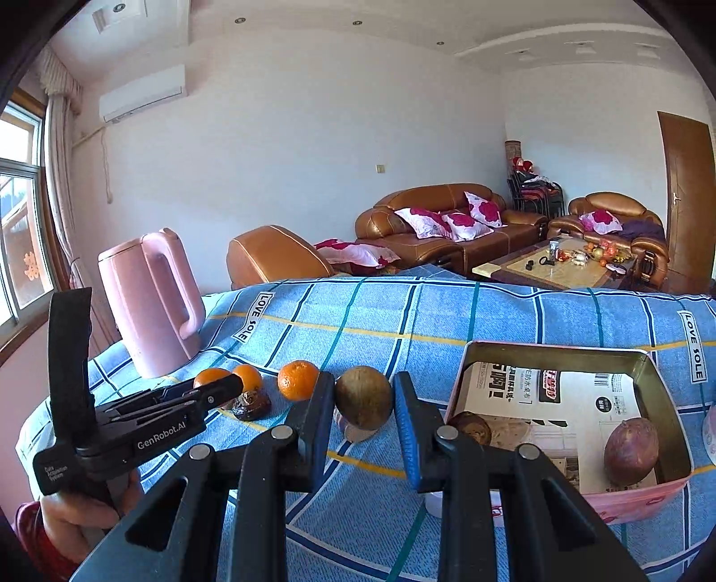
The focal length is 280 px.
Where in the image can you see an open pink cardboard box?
(649, 372)

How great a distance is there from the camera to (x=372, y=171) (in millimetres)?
2465

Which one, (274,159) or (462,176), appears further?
(462,176)

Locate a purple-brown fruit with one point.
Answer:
(631, 450)

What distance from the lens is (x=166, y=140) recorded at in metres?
1.48

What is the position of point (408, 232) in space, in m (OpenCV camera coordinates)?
(0.406, -0.648, 2.254)

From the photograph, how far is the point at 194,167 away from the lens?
1688 millimetres

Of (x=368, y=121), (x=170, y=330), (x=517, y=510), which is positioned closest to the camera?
(x=517, y=510)

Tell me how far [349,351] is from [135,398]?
0.23 meters

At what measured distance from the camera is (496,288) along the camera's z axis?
300mm

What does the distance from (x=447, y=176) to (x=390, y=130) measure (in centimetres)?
91.7

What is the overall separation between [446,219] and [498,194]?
182.0 cm

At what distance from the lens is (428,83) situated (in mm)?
2423

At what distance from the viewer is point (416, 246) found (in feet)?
6.33

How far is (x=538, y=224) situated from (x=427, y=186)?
1370 mm

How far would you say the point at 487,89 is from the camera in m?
2.84

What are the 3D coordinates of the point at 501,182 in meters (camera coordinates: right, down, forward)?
(2.089, -1.862, 3.391)

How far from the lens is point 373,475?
0.589 ft

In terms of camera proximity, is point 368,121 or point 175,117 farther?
point 368,121
